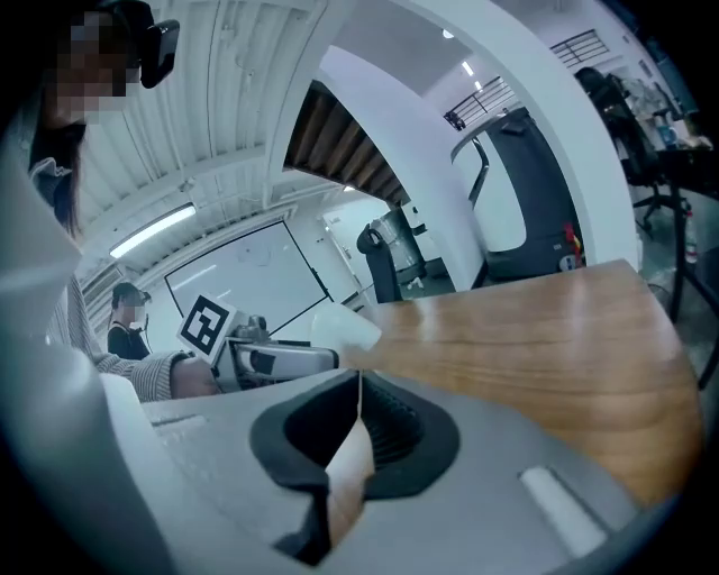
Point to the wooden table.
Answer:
(539,336)

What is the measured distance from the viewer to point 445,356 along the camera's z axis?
0.300 m

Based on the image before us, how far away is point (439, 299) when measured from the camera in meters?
0.534

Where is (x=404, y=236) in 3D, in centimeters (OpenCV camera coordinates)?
(61.5, -69.1, 228.6)

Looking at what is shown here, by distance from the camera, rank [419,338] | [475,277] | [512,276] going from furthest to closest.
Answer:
[475,277] → [512,276] → [419,338]

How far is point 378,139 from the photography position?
99.1cm

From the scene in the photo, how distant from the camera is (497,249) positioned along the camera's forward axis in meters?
1.046

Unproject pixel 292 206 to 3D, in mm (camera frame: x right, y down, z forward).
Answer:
(-1350, -1574, 3042)

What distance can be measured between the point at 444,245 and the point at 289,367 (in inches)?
47.08

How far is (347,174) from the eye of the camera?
2.448 m

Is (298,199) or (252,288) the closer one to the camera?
(252,288)

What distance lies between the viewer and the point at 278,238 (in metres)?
1.442

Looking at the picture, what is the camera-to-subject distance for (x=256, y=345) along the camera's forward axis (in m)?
0.149

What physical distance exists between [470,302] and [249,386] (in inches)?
19.28

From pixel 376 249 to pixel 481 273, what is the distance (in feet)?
3.272

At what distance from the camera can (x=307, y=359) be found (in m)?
0.142

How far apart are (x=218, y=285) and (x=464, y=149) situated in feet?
6.741

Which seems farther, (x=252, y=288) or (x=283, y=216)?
(x=283, y=216)
